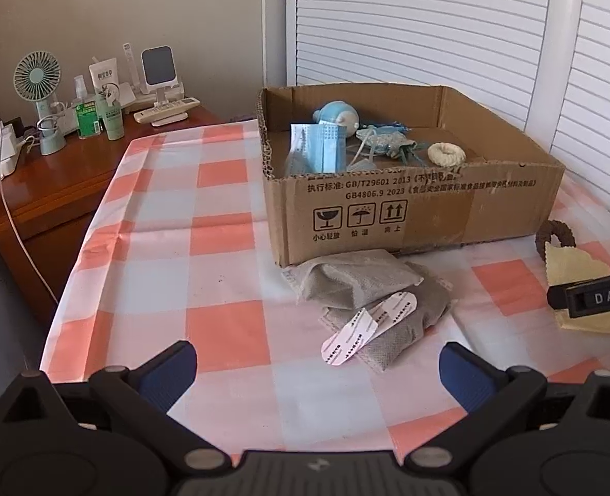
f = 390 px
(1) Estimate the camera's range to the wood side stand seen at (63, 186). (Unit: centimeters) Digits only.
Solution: 52.6
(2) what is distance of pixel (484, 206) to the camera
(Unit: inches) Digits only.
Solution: 11.3
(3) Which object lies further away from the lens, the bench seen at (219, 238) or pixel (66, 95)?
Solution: pixel (66, 95)
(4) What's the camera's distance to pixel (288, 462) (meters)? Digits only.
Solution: 0.059
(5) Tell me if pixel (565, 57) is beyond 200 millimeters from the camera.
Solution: yep
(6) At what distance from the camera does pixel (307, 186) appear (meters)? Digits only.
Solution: 0.252
